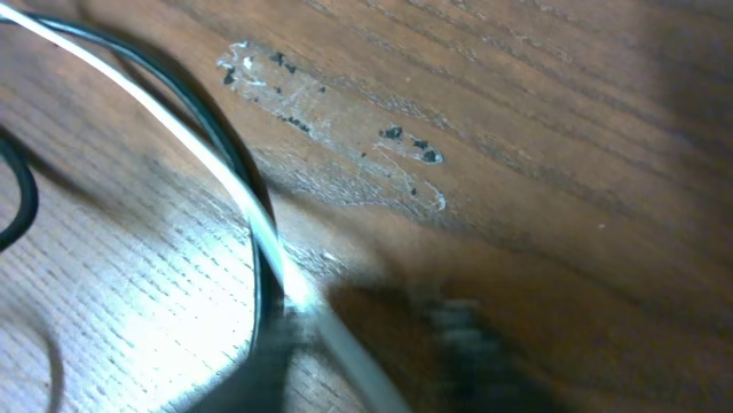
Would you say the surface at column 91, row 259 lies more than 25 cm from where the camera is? No
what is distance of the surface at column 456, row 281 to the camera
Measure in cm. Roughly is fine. Roughly 10 cm from the viewpoint.
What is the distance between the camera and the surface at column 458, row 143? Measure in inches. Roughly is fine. Close to 4 in.
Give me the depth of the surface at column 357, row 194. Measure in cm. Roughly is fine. Around 11 cm.
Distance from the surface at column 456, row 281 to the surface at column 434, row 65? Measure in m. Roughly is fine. It's about 0.06 m.
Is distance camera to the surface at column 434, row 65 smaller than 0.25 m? Yes
